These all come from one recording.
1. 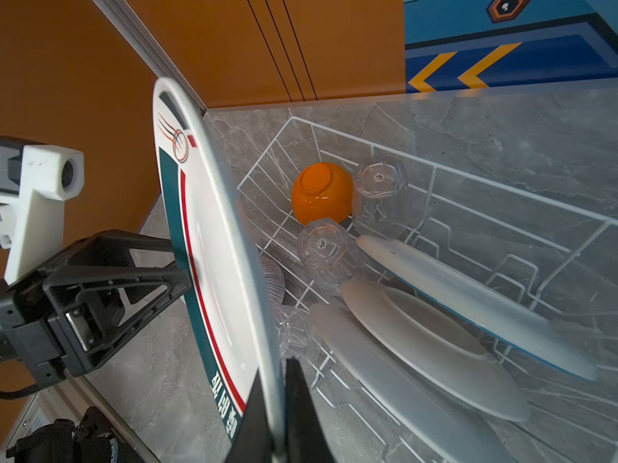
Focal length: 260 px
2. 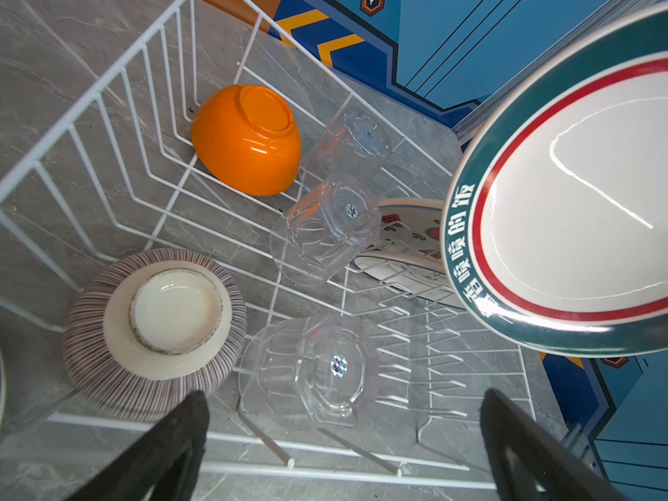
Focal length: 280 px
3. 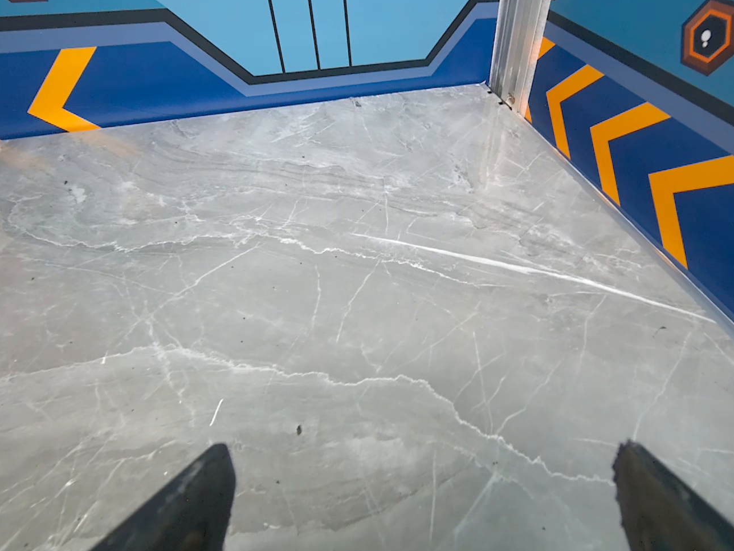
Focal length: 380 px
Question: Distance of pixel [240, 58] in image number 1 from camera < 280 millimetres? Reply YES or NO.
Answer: NO.

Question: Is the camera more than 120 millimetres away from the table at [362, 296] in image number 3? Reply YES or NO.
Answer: YES.

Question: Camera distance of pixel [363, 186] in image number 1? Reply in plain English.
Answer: Depth: 349 millimetres.

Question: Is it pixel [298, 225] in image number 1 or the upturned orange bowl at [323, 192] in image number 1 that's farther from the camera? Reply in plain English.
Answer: Pixel [298, 225] in image number 1 is the more distant one.

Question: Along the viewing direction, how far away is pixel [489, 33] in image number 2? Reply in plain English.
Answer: Pixel [489, 33] in image number 2 sits about 557 millimetres away.

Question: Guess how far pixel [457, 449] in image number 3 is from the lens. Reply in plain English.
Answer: Maybe 177 millimetres.

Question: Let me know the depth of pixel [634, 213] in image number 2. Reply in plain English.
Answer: Roughly 171 millimetres from the viewpoint.

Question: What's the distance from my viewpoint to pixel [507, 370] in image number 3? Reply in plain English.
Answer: Close to 199 millimetres.

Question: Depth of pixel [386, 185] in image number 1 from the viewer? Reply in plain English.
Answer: 339 millimetres.

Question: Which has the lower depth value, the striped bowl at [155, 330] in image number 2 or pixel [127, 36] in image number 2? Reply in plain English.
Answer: Pretty sure it's the striped bowl at [155, 330] in image number 2.

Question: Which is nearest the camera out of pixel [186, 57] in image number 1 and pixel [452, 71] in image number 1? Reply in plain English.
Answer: Pixel [452, 71] in image number 1 is closest.

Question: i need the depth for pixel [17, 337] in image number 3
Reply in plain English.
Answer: Roughly 238 millimetres from the viewpoint.

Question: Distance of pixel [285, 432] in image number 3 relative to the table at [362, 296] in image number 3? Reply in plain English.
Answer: Roughly 80 millimetres in a straight line.

